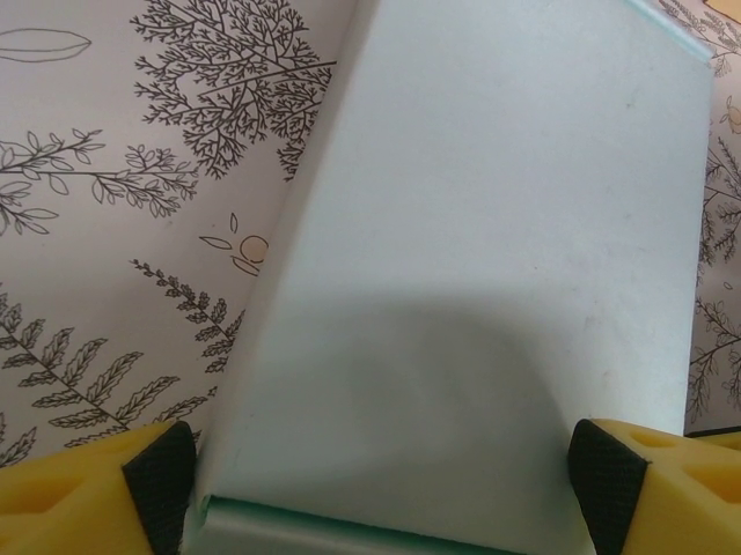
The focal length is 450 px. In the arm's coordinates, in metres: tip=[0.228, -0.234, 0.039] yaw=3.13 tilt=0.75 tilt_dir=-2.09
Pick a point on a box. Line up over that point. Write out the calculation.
Box: at (463, 289)
Going straight down, the gripper lands at: (383, 443)
Offset right in the picture ≈ 0.017 m
Offset up in the picture ≈ 0.031 m
Picture right, in the arm's axes = (cos(yaw), sin(yaw)) = (cos(3.13), sin(3.13)) = (-1.000, 0.012)
Picture up, in the arm's axes = (-sin(yaw), cos(yaw)) = (-0.012, -1.000)
Move = offset right · picture right + offset up · picture up = 0.017 · (-1.000, 0.012) + 0.031 · (-0.012, -1.000) = (-0.017, -0.031) m
Goal = tip + move = (0.228, -0.234) + (-0.017, -0.031) = (0.211, -0.265) m
Distance to move = √((-0.017)² + (-0.031)²) = 0.035 m
Lined up before moving (within 0.02 m)? 0.035 ≥ 0.02, so no
